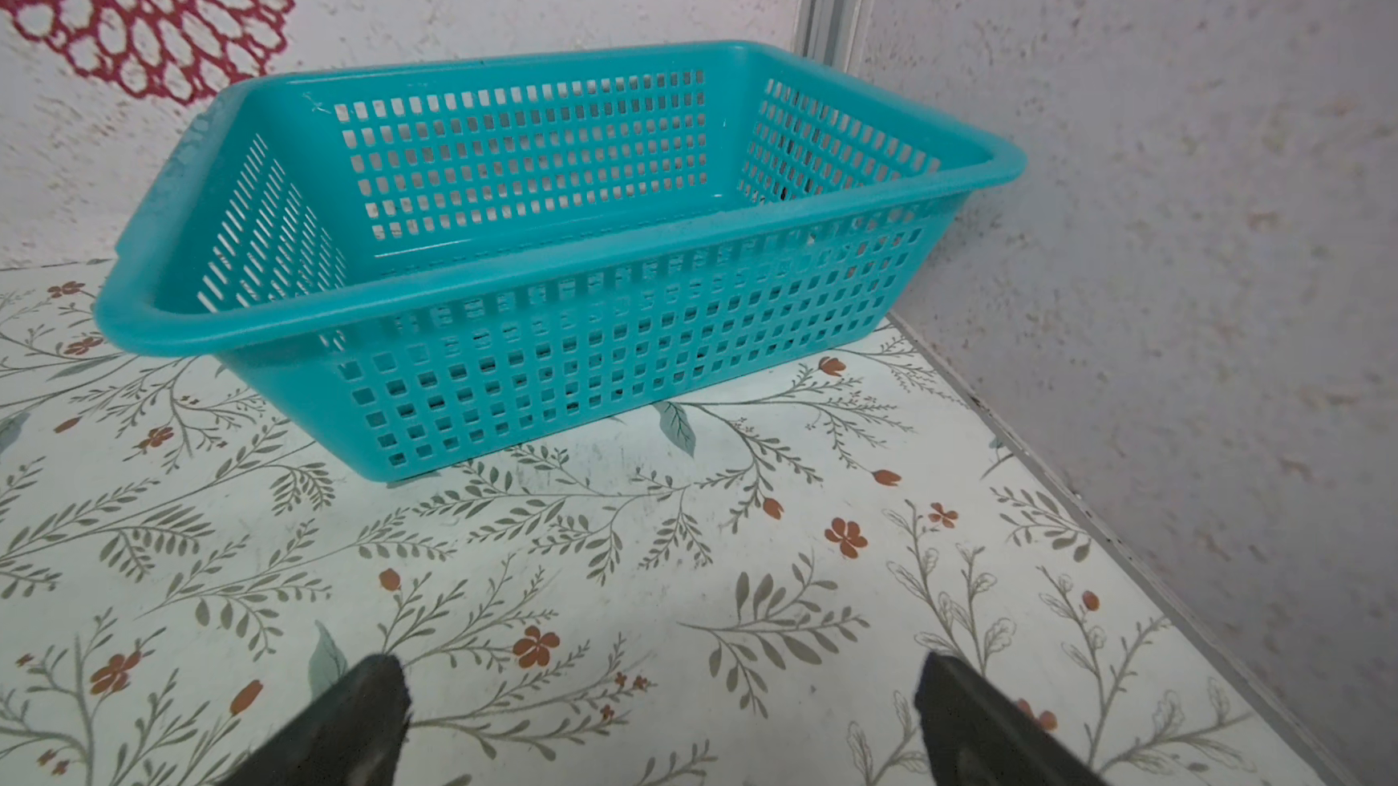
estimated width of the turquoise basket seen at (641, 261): 32 cm
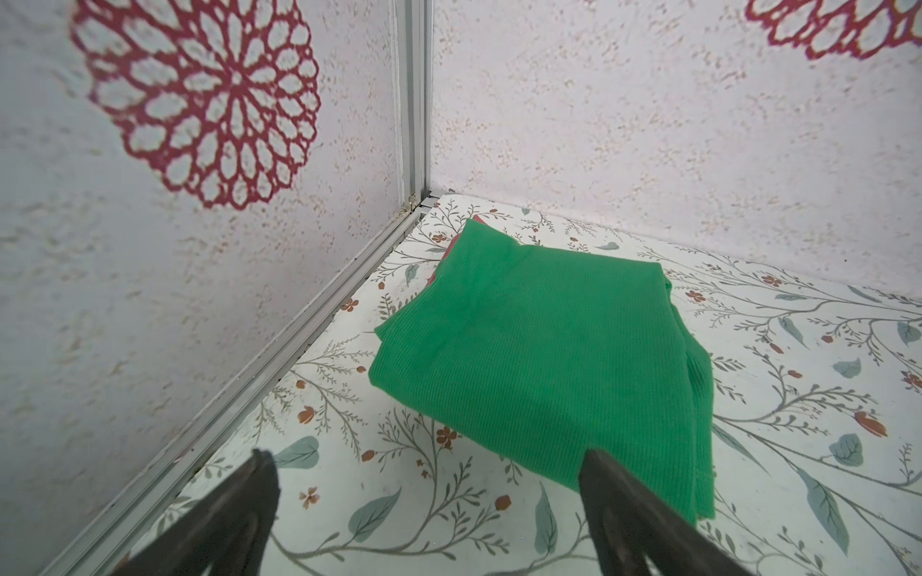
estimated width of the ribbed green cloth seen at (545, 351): 17 cm
